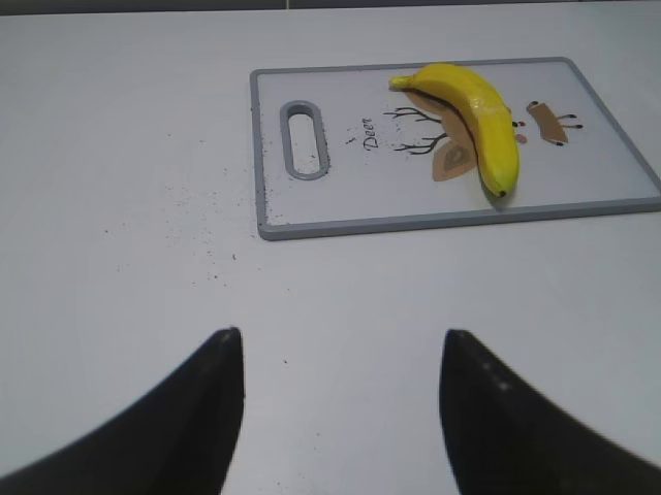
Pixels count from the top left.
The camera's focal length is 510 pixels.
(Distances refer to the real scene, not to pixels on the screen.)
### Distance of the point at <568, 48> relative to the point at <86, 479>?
They're about 65.6 centimeters apart.

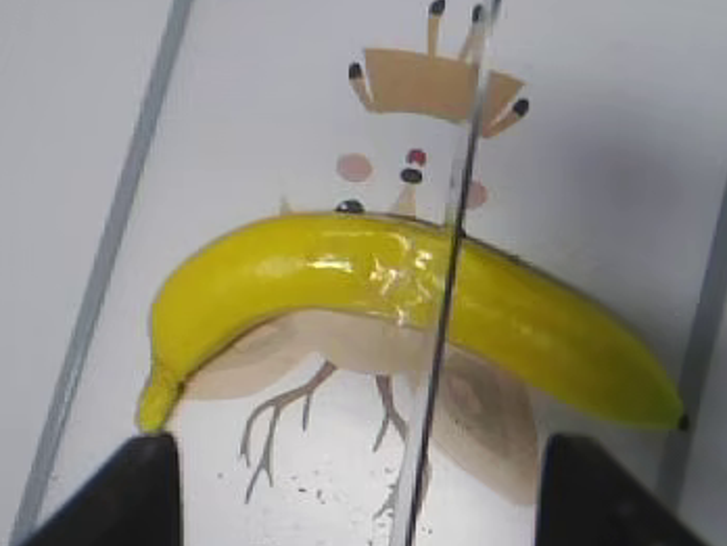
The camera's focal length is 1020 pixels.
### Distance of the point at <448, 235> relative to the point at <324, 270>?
They're about 4.7 centimeters apart.

